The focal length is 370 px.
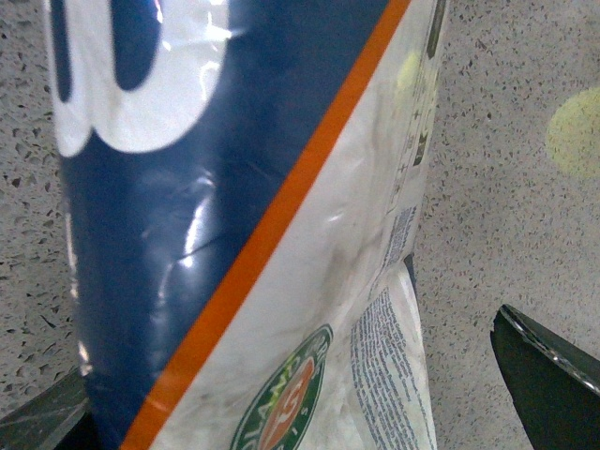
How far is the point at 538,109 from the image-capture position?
0.202m

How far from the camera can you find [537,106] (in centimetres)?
20.1

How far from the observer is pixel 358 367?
10.8 cm

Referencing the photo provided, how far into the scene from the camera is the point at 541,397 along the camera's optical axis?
82 mm

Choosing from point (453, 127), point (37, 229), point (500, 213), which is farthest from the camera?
point (500, 213)

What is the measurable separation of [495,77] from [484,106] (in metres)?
0.016

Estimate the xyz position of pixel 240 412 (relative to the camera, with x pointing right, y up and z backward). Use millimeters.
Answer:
(-10, -32, -65)

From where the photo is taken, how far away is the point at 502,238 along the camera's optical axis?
7.88 inches

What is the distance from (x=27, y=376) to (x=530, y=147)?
0.790ft

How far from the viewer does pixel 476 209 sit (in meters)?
0.186

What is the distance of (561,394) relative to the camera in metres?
0.076

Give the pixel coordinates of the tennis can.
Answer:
(244, 225)

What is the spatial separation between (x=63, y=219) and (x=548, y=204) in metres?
0.242

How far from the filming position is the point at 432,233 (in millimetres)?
173

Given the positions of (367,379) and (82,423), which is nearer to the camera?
(82,423)

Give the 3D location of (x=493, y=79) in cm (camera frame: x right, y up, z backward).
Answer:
(9.4, 7.3, -18.0)

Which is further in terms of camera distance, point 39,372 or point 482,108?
point 482,108
